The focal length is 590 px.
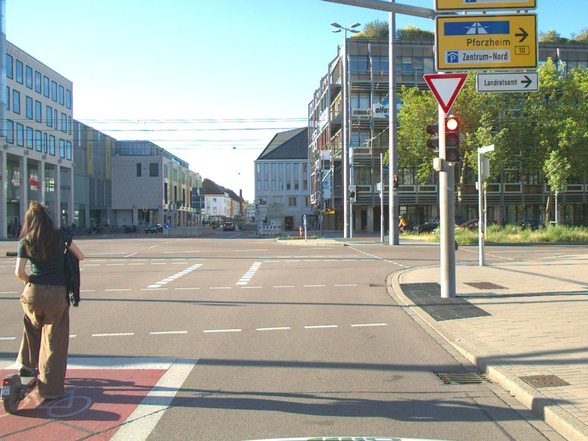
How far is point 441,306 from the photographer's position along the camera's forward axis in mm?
10044

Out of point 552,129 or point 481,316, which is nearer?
point 481,316

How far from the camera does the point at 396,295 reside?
11.7 m

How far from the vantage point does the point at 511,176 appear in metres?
59.5

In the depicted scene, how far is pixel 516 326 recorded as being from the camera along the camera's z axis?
26.3 ft

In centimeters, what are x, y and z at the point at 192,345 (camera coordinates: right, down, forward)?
(-122, 142, 716)

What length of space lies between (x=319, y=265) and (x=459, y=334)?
11094 millimetres

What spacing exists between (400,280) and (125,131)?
26.5 m

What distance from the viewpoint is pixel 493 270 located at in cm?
1620

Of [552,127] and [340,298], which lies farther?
[552,127]

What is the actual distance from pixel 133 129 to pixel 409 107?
3054 cm

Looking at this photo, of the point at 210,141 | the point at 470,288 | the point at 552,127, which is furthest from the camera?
the point at 552,127

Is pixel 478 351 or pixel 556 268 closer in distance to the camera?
pixel 478 351

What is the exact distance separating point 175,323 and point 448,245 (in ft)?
70.9

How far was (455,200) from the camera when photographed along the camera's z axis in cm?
6690

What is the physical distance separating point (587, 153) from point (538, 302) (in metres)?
51.7

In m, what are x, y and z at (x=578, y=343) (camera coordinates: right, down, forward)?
(3.31, 1.37, 6.78)

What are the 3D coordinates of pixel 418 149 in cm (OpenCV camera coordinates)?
(1244, -678, 5898)

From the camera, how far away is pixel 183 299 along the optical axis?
11047 millimetres

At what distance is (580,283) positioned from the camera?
12.5m

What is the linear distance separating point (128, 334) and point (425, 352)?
12.3ft

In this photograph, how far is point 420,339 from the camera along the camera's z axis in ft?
24.5

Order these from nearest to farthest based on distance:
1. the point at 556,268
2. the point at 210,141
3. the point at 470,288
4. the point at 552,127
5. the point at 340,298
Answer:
the point at 340,298 < the point at 470,288 < the point at 556,268 < the point at 210,141 < the point at 552,127
